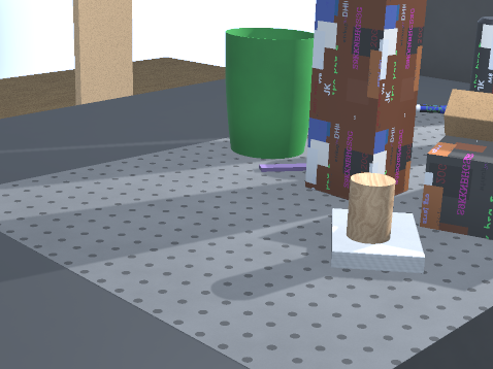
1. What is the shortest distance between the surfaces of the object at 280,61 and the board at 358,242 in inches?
6.7
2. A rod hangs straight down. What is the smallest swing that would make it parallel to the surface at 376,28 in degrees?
0
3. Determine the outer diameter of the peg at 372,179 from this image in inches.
1.2
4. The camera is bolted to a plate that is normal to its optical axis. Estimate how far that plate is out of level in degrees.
72
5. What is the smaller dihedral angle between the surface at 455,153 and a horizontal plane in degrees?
1
